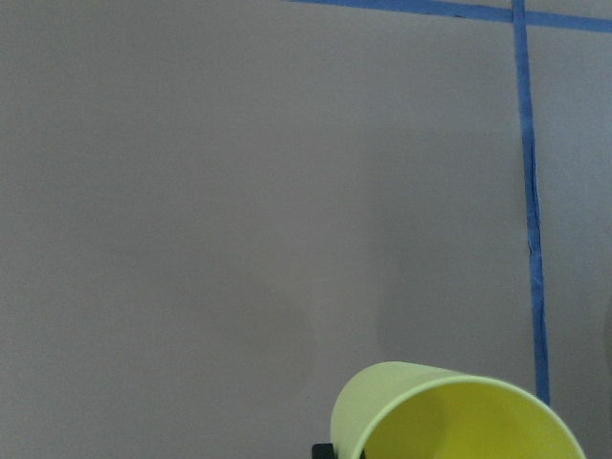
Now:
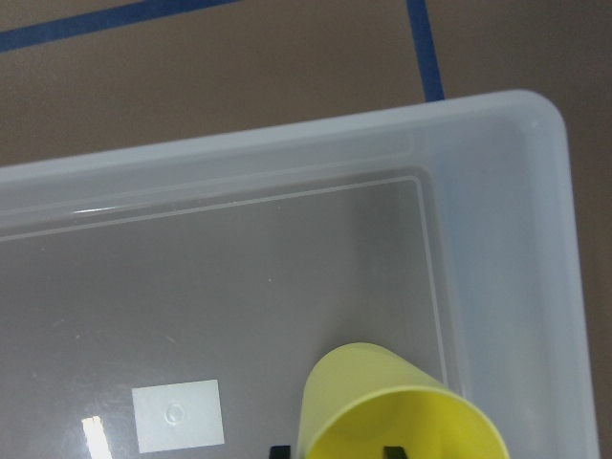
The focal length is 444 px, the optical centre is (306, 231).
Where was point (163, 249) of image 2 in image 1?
out of view
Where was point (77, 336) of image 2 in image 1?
out of view
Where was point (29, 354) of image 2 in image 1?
out of view
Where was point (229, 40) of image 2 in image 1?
out of view
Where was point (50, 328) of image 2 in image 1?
out of view
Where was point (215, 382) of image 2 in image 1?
out of view
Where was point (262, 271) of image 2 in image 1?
out of view
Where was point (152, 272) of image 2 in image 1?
out of view
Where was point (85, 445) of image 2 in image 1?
out of view
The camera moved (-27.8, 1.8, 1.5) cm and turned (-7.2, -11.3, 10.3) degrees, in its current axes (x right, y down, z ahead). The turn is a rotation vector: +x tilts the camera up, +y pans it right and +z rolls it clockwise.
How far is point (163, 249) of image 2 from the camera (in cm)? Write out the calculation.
In image 1: out of view, so can't triangulate
Depth ≈ 23.3 cm
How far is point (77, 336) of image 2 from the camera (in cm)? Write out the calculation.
In image 1: out of view, so can't triangulate
Depth ≈ 23.5 cm
